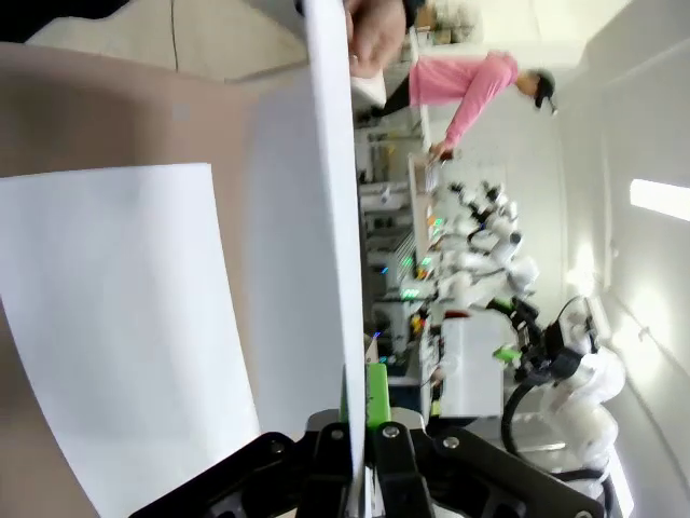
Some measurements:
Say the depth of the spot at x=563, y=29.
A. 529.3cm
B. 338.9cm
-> B. 338.9cm
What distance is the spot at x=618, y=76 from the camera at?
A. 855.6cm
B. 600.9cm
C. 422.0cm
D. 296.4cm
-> D. 296.4cm
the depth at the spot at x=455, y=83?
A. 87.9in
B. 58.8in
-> A. 87.9in
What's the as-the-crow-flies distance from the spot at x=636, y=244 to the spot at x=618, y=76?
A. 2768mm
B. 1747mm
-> B. 1747mm
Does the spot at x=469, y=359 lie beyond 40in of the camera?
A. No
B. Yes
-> B. Yes
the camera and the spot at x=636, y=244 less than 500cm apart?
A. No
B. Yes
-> B. Yes
